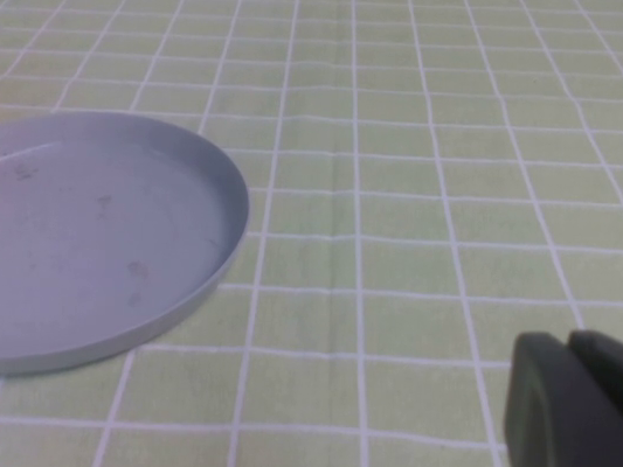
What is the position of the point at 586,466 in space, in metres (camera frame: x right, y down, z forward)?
(0.029, 0.025, 0.075)

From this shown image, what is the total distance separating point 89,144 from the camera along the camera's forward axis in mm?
425

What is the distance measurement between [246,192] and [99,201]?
8.2cm

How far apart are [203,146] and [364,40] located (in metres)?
0.22

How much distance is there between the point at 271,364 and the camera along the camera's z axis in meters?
0.30

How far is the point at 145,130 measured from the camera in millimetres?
425

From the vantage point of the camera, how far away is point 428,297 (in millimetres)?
341

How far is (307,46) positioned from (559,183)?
0.23 meters

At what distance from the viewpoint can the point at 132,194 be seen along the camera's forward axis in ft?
1.28

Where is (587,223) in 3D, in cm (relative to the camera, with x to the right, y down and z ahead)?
(15.3, -0.5, 39.7)

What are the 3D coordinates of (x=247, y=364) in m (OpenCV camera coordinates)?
(-0.027, 0.056, 0.298)

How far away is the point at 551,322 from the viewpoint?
334 millimetres

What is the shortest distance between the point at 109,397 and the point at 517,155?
29.2 centimetres

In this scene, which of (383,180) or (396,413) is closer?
(396,413)

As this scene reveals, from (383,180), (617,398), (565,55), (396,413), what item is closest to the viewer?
(617,398)

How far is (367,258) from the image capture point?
360 mm

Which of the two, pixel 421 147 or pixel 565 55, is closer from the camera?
pixel 421 147

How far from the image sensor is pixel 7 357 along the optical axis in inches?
10.77

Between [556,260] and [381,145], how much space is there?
0.13 m

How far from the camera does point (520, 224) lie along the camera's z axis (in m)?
0.39

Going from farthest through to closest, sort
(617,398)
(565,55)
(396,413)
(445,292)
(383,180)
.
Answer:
(565,55)
(383,180)
(445,292)
(396,413)
(617,398)

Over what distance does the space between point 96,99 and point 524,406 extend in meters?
0.43

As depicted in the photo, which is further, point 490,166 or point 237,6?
point 237,6
